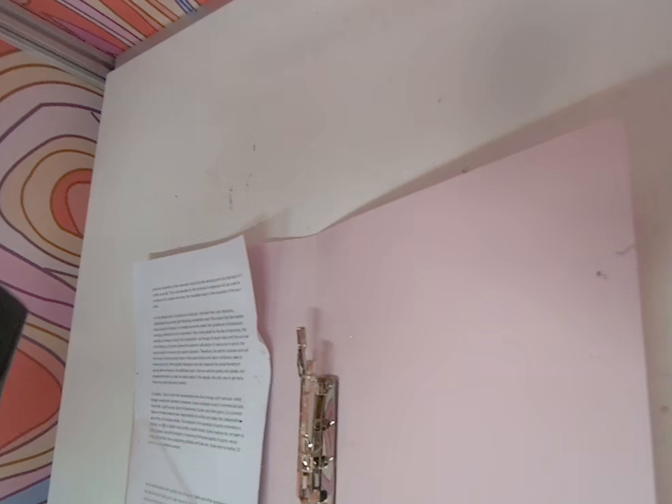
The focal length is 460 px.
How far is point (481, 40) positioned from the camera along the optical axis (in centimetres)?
30.9

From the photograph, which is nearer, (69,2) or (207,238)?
(207,238)

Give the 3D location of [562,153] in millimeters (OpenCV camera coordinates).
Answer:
(131, -53, 256)

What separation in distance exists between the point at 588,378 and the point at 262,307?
264 mm

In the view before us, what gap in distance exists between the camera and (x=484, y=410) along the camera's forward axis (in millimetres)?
252

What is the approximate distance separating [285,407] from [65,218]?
516 millimetres

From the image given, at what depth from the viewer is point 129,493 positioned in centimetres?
47.9

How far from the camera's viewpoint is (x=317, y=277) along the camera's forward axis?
363 millimetres

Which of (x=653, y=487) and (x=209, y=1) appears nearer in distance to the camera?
(x=653, y=487)

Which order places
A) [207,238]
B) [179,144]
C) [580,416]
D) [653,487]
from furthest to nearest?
[179,144] > [207,238] > [580,416] > [653,487]

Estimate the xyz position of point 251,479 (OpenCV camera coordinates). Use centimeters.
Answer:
(-6.7, 17.3, 36.8)

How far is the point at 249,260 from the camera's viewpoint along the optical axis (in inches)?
16.63

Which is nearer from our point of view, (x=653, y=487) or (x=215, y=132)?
(x=653, y=487)

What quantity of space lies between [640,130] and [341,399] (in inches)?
9.54

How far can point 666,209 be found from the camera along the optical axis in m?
0.21

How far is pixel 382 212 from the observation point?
1.094 feet

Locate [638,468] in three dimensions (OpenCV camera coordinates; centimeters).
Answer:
(14.6, 9.8, 19.7)

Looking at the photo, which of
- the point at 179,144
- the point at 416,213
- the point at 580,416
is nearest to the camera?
the point at 580,416

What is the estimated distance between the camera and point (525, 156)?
270 millimetres

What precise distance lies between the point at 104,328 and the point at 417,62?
0.46 meters

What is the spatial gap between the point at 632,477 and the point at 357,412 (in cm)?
17.1

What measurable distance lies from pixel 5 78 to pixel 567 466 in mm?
779

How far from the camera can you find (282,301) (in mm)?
384
